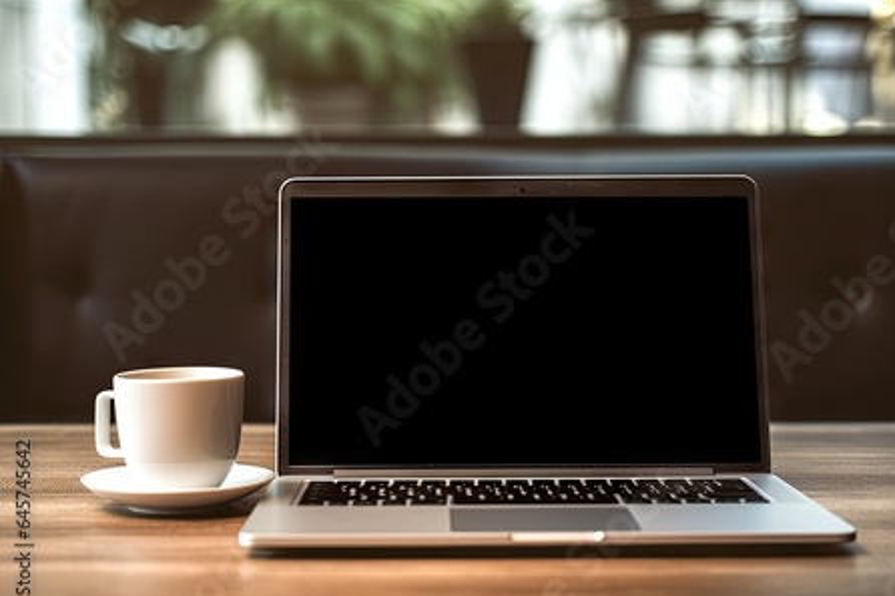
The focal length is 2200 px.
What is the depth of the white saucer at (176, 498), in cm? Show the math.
Edges: (81, 483), (272, 478)
Actual size ≈ 11.4 cm
Size in pixels = sqrt((272 - 81)^2 + (483 - 478)^2) = 191 px
Distance from the camera = focal length * actual size / size in pixels = 2200 * 11.4 / 191 = 131.3 cm
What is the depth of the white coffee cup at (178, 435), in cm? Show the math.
Edges: (94, 427), (241, 427)
Actual size ≈ 8.9 cm
Size in pixels = 241 - 94 = 147 px
Distance from the camera = focal length * actual size / size in pixels = 2200 * 8.9 / 147 = 133.2 cm
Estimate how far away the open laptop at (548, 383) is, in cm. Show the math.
Edges: (237, 533), (854, 529)
Actual size ≈ 39.6 cm
Size in pixels = sqrt((854 - 237)^2 + (533 - 529)^2) = 617 px
Distance from the camera = focal length * actual size / size in pixels = 2200 * 39.6 / 617 = 141.2 cm
